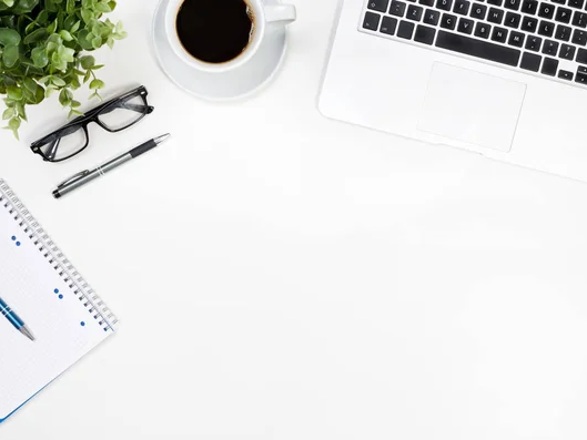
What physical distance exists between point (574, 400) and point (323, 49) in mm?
649

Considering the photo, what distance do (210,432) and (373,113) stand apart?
536 mm

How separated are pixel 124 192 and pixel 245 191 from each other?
176mm

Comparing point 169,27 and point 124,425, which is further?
point 124,425

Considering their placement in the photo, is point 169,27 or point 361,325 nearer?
point 169,27

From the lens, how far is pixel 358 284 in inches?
38.5

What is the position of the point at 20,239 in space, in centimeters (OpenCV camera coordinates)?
(-40, 3, 96)

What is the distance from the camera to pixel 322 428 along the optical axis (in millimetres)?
998

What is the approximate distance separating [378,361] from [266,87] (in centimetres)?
44

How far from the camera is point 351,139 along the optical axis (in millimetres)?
950

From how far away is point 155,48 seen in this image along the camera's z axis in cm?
88

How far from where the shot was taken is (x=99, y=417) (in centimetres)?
100

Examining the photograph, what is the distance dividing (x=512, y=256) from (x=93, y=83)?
631mm

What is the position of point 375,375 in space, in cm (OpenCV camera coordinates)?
(12, 23, 99)

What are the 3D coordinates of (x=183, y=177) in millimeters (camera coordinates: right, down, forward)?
(-159, -61, 954)

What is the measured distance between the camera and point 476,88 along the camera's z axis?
91 centimetres

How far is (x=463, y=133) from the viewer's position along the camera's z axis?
0.92 meters

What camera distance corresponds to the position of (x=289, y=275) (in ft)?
3.19

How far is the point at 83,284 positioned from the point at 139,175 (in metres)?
0.18

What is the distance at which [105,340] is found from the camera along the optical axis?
38.5 inches
